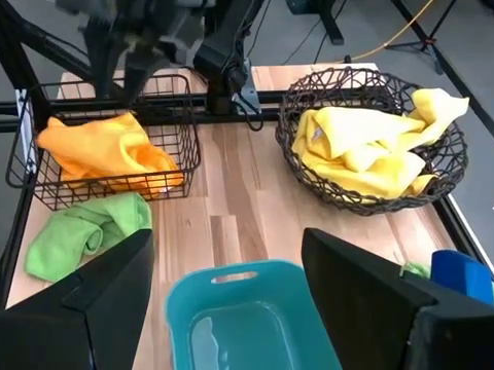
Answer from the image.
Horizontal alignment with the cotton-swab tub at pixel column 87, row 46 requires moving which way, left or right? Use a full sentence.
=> I can't answer that: there isn't a cotton-swab tub in the photo.
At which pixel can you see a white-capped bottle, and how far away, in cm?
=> I don't see the white-capped bottle anywhere in the frame.
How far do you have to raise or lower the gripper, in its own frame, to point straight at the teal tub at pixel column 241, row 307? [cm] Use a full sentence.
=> On the wrist cam picture, the teal tub at pixel column 241, row 307 is away from where the fingers aim, vertically, by 28.7 cm down.
